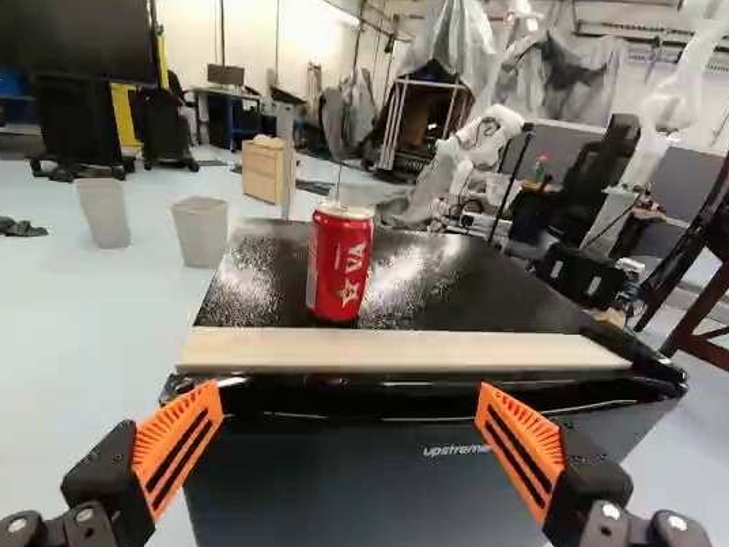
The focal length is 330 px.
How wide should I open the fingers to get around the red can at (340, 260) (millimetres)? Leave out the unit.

57

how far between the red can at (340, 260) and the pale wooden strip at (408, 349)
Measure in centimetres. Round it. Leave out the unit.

10

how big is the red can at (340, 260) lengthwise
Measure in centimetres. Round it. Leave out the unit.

11

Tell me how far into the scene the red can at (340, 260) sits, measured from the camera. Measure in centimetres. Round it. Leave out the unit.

30

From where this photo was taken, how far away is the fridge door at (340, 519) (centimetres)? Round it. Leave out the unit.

32

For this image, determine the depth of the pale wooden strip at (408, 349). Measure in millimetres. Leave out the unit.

305

